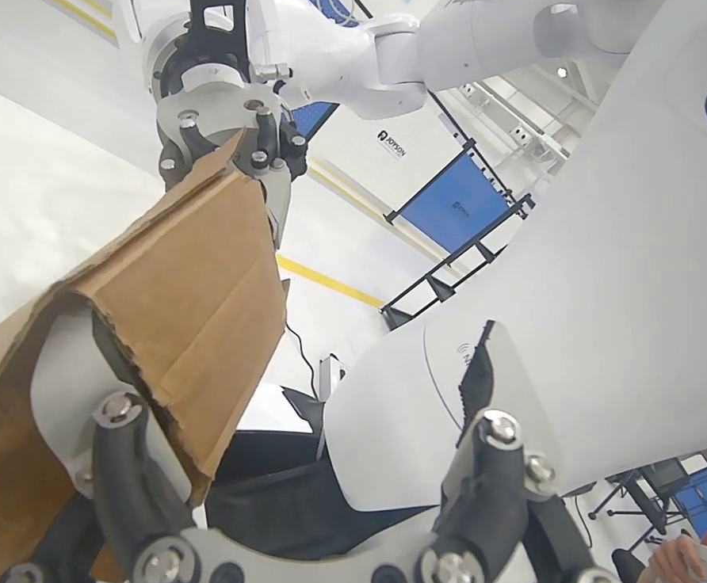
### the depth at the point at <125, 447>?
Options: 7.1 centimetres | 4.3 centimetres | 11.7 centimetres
7.1 centimetres

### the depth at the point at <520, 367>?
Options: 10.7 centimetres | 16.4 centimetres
10.7 centimetres

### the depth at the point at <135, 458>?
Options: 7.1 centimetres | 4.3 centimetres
7.1 centimetres

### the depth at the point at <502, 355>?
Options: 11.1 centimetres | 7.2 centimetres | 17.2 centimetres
11.1 centimetres

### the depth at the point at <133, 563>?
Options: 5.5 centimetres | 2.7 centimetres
5.5 centimetres

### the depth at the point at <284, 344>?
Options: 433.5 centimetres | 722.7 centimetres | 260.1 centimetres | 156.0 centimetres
156.0 centimetres

